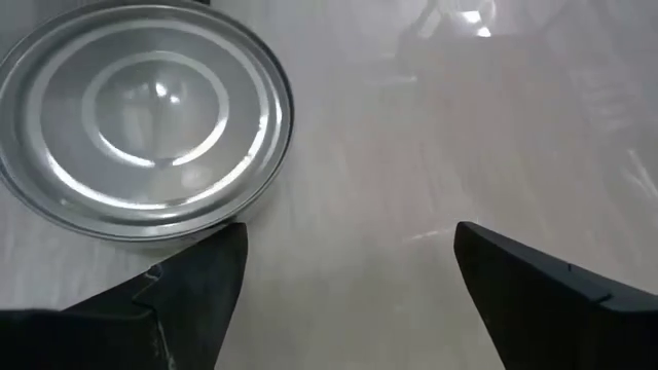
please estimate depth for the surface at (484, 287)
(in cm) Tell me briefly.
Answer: Looking through the camera, the surface at (484, 287) is about 9.1 centimetres away.
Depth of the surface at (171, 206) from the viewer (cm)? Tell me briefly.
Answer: In camera coordinates, the surface at (171, 206) has a depth of 9.6 centimetres.
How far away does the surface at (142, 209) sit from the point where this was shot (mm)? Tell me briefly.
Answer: The surface at (142, 209) appears at a camera distance of 94 millimetres.
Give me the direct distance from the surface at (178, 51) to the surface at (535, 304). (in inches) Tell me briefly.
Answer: The surface at (178, 51) and the surface at (535, 304) sit about 4.9 inches from each other.
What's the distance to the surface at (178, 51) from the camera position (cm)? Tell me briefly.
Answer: Seen from the camera, the surface at (178, 51) lies at a depth of 11.1 centimetres.
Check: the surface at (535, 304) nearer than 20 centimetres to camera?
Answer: Yes.
